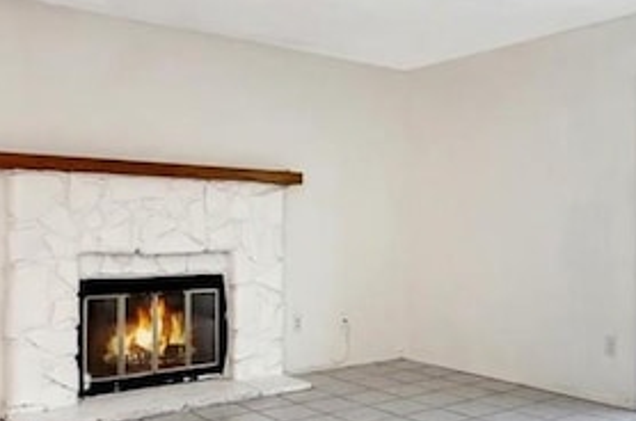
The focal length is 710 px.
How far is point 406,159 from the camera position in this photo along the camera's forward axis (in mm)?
5862

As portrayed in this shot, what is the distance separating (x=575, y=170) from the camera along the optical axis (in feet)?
14.7

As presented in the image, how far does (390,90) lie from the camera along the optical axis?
5.84 metres

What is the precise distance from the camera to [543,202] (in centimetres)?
468

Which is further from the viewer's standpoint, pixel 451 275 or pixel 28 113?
pixel 451 275

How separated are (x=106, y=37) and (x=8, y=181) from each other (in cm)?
106

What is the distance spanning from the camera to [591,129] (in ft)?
14.4

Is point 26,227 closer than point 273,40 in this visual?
Yes

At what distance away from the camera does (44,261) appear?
4.20 meters

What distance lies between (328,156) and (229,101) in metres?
0.88

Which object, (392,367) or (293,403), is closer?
(293,403)

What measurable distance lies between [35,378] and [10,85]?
165 centimetres

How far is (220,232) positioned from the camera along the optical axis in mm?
4867

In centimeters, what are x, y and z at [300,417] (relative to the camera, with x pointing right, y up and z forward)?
(-9, -120, 402)

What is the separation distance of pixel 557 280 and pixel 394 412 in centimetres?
143

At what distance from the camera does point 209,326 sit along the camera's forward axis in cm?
489

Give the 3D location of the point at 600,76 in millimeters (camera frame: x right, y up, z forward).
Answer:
(1759, 821, 4343)

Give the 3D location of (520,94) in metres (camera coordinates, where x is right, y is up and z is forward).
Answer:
(1.41, 0.79, 4.89)

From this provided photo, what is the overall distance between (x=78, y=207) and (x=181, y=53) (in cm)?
124

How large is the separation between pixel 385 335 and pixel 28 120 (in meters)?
3.02

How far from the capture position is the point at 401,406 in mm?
4235
